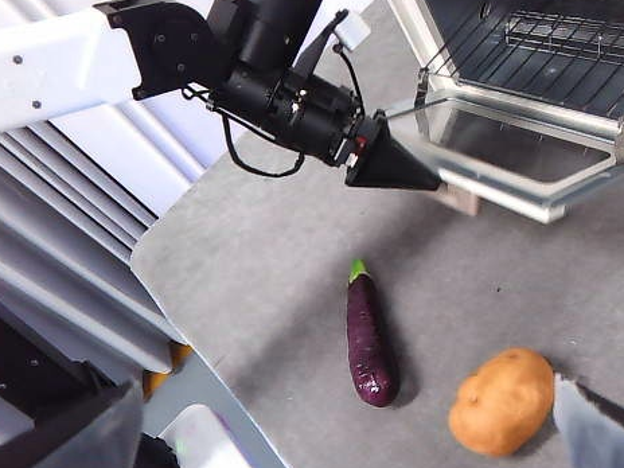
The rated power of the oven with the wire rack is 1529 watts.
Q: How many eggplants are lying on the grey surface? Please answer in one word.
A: One
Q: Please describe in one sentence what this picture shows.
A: A black and white robotic arm reaches toward the open glass door of an oven on a grey surface, where an eggplant and a potato-like item also lie.
Q: At what distance from the camera does the eggplant @ (369, 342) appear?
A: About 56.4 centimetres from the camera.
Q: With the gripper opened to 7.5 centimetres, will the eggplant @ (369, 342) fit between the fingers?
A: Yes
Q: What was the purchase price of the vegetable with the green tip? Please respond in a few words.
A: It cannot be determined.
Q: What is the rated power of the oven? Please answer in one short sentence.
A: The rated power of the oven is 1529 watts.
